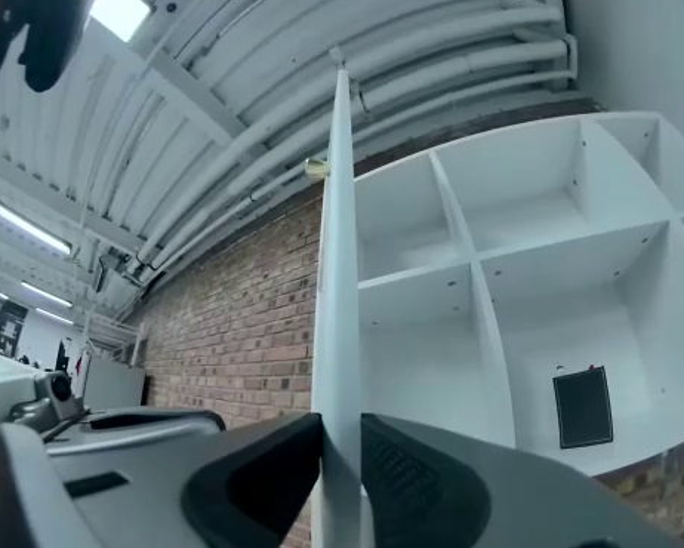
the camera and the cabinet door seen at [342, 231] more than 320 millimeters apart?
No
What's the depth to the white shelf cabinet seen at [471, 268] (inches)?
12.3 inches
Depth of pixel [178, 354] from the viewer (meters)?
1.307 meters
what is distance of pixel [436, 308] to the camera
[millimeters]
458 millimeters
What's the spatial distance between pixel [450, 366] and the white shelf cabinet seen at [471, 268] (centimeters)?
25.8 centimeters
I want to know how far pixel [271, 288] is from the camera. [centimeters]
104.0 centimeters
